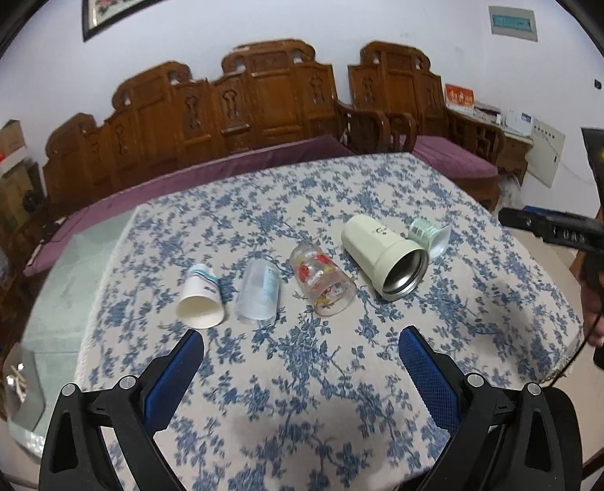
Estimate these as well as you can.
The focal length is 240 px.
From where this photo was taken, how far away is the white paper cup near 201,297? [metres] Use a full sentence.
The estimated depth of the white paper cup near 201,297 from the camera is 0.306 metres.

How far does the camera sit from the blue-flowered tablecloth near 302,388? [metres] Use a full sentence.
The distance from the camera to the blue-flowered tablecloth near 302,388 is 0.259 metres.

Q: distance between point 395,287 and the white paper cup near 201,297? [metres] Use a full sentence.
Measured in 3D, the distance from point 395,287 to the white paper cup near 201,297 is 0.287 metres.

Which is nearer in depth, the small green-labelled yogurt cup near 429,234 or the cream steel-lined tumbler near 383,256? Use a full sentence.
Comparing the small green-labelled yogurt cup near 429,234 with the cream steel-lined tumbler near 383,256, the nearer to the camera is the cream steel-lined tumbler.

What distance is the carved wooden sofa near 239,111 from the camera at? [metres] Use a full sentence.
The distance from the camera to the carved wooden sofa near 239,111 comes out to 1.189 metres.

